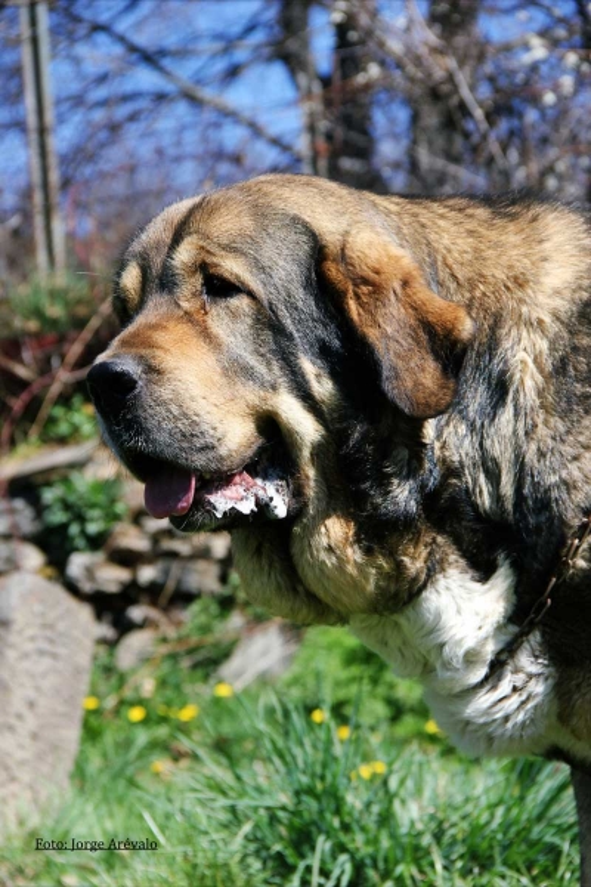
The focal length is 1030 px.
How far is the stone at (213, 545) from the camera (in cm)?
682.8
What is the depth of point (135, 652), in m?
6.656
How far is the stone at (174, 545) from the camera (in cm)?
687.1
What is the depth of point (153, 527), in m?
6.875
